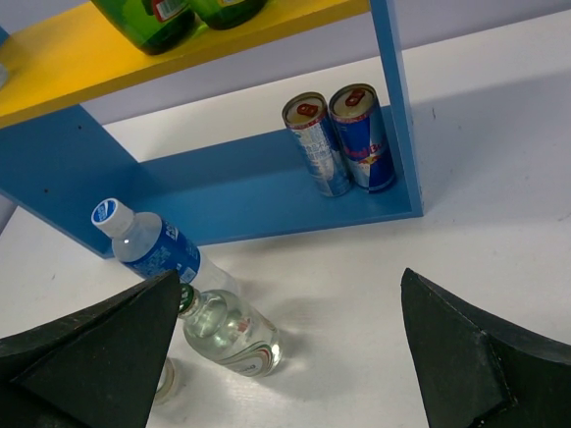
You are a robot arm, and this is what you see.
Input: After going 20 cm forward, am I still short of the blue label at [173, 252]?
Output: No
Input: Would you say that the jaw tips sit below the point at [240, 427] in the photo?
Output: No
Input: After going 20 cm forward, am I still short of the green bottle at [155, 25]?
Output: Yes
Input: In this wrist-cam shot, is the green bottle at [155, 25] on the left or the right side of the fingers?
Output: Left
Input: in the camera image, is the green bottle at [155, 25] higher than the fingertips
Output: Yes
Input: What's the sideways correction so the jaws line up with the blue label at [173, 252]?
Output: 13 cm left
